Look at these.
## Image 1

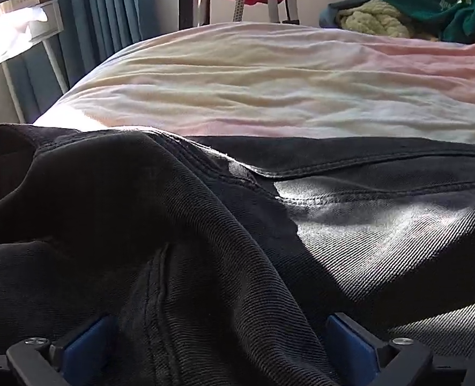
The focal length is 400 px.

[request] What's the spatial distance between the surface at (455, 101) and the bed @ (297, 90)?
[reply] Approx. 20.0 cm
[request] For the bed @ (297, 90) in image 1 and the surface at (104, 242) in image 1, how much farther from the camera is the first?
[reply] Approx. 27.5 cm
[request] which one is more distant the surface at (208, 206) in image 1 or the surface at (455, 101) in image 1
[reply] The surface at (455, 101) in image 1
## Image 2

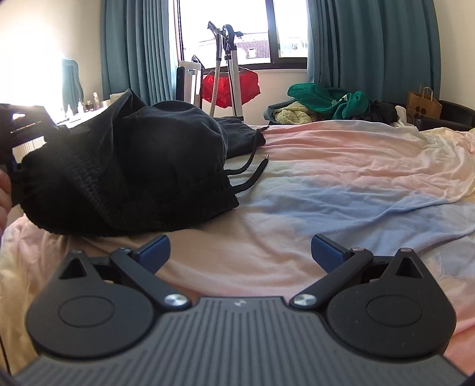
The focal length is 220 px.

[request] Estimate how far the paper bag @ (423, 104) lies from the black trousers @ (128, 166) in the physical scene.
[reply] Approx. 187.8 cm
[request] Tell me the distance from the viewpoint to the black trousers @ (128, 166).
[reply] Approx. 29.6 cm
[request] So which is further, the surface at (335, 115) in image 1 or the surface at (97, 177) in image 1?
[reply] The surface at (335, 115) in image 1
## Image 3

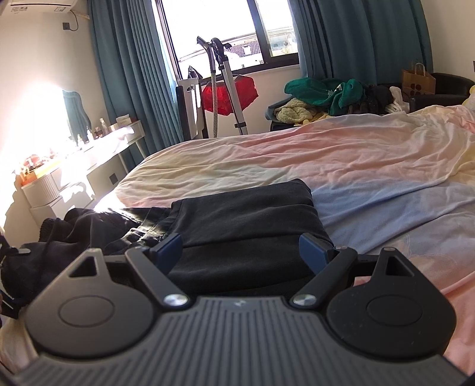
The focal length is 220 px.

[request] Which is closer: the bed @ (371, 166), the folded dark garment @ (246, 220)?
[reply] The folded dark garment
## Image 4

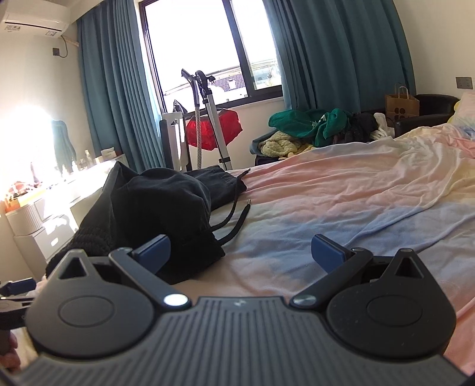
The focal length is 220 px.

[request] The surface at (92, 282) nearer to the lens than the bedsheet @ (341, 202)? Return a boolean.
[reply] True
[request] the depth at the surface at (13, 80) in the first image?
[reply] Approx. 173.3 cm
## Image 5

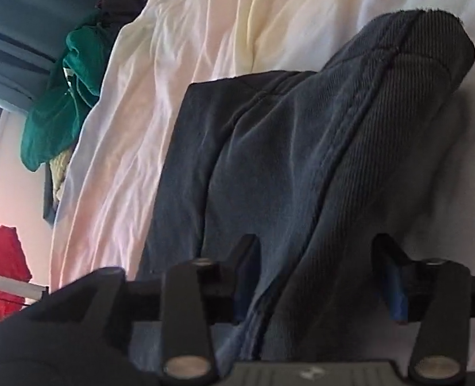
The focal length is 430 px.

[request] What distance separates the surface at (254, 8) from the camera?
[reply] Approx. 33.8 cm
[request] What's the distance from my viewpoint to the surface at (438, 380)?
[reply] Approx. 5.3 cm
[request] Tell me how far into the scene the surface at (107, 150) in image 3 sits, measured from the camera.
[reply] Approx. 142.2 cm
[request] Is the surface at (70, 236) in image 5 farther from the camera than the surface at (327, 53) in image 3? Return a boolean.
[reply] False
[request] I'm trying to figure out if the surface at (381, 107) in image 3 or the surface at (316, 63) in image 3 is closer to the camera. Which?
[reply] The surface at (381, 107) in image 3
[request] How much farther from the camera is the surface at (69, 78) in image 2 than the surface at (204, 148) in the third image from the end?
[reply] 49.5 cm
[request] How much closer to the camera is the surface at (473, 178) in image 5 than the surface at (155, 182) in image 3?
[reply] 47.2 cm
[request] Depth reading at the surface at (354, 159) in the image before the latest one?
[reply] Approx. 59.2 cm
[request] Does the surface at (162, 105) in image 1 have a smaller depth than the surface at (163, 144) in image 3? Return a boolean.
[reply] True
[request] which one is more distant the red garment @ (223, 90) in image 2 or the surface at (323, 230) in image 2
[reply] The red garment @ (223, 90) in image 2
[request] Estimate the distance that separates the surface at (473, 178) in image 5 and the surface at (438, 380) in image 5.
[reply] Approx. 11.2 cm
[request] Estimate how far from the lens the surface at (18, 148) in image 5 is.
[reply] Approx. 166.2 cm
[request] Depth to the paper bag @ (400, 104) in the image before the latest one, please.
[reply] Approx. 131.3 cm
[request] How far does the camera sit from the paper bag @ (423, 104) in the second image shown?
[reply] Approx. 117.6 cm
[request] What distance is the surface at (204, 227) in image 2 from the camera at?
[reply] Approx. 28.6 cm
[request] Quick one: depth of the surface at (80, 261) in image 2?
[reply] Approx. 6.7 cm
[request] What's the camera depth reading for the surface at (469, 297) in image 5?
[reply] Approx. 7.4 cm
